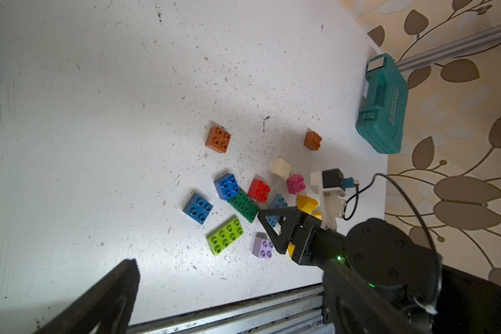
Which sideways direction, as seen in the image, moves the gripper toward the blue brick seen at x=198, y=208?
left
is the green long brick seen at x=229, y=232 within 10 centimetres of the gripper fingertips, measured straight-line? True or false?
false
